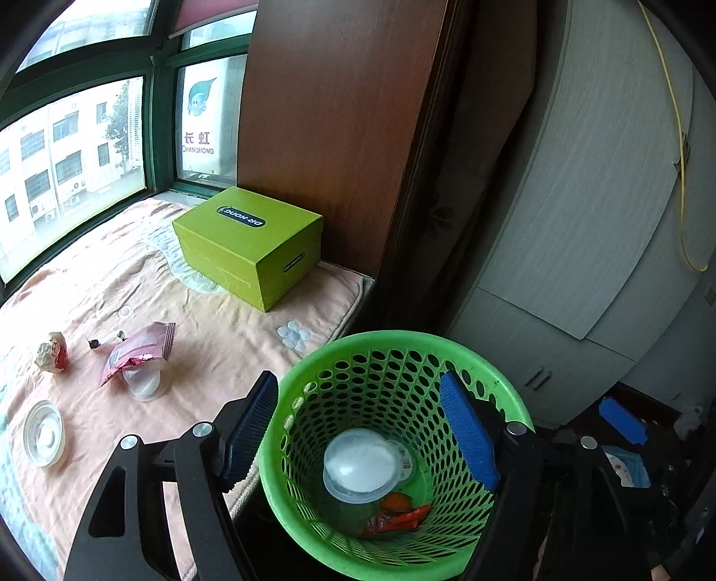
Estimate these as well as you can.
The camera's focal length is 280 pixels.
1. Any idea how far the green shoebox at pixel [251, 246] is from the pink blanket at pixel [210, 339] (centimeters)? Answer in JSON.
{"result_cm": 12.9}
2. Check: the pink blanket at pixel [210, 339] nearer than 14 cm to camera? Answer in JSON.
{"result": false}
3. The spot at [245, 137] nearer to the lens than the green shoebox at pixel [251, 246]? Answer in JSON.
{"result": false}
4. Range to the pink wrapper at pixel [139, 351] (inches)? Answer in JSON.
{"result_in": 8.8}
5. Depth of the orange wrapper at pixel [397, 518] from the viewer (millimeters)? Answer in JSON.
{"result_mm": 301}
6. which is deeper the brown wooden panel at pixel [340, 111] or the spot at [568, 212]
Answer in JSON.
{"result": "spot at [568, 212]"}
